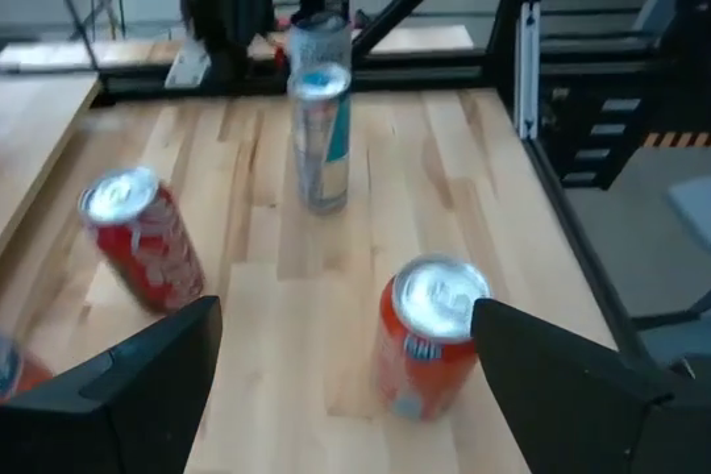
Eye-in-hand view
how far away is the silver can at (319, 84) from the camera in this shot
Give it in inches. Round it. About 14 inches.
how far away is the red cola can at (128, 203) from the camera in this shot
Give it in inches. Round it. About 11 inches.
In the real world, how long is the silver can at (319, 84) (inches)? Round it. I make the silver can at (319, 84) about 5 inches.
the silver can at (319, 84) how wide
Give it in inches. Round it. It measures about 2 inches.
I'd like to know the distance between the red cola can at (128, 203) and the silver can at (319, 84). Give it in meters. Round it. Straight line: 0.18 meters.
